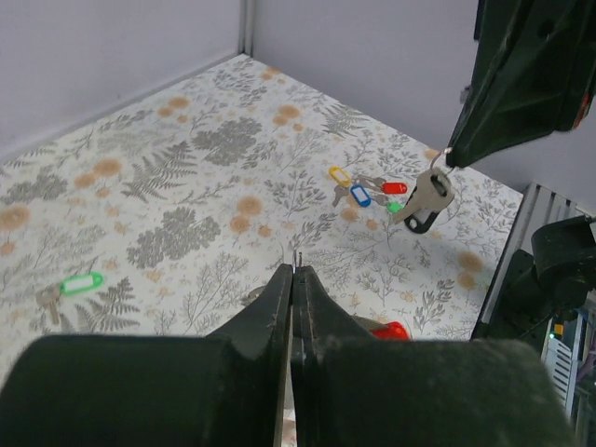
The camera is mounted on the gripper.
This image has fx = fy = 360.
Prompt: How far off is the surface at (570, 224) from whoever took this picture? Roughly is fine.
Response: approx. 43 centimetres

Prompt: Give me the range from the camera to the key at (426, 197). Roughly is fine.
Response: approx. 22 centimetres

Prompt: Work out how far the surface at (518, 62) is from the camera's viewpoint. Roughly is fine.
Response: approx. 19 centimetres

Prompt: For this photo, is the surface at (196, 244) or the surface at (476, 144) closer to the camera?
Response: the surface at (476, 144)

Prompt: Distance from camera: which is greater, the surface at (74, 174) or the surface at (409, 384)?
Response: the surface at (74, 174)

